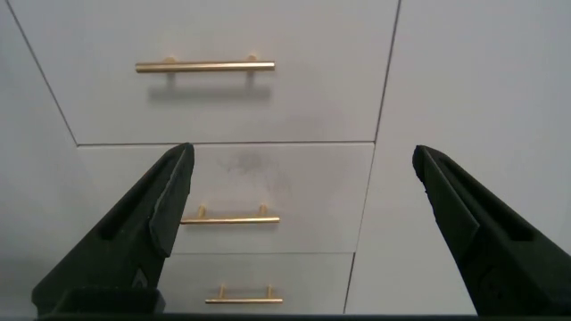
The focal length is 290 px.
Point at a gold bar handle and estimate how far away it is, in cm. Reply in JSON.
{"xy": [169, 66], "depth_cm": 29.8}
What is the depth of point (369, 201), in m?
0.46
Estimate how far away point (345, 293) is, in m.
0.64
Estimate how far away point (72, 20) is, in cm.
29.7
